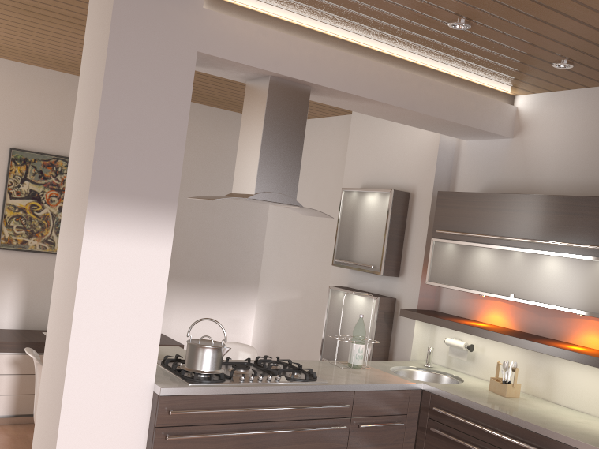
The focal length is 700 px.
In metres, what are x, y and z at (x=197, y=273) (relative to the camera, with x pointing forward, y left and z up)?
(6.48, 0.94, -0.45)

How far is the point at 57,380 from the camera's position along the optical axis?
10.1ft

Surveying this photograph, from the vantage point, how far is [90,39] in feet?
10.6

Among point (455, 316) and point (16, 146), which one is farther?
point (16, 146)

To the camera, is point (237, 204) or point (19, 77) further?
point (237, 204)

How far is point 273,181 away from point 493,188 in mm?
1639

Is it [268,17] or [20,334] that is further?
[20,334]

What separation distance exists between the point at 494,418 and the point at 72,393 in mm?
2049

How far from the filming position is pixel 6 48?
510cm

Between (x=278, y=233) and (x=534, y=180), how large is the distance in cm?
296

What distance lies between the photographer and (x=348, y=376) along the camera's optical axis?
3925 millimetres

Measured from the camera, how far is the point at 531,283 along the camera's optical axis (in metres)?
3.74

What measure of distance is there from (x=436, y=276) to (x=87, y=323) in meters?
2.21

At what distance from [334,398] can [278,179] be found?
1.18 m

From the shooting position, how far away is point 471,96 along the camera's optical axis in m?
4.14

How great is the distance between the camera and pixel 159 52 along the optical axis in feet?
10.2

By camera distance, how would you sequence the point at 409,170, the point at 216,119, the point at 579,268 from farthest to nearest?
1. the point at 216,119
2. the point at 409,170
3. the point at 579,268

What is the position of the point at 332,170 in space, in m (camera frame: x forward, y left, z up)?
(6.00, -0.28, 0.47)

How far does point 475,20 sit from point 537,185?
1.42 metres

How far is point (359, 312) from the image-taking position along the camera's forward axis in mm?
4958

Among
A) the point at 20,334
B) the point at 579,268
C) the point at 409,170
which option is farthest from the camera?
the point at 20,334

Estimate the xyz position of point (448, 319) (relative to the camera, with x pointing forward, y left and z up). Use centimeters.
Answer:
(430, -93, -59)

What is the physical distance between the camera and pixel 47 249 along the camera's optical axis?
5753 mm
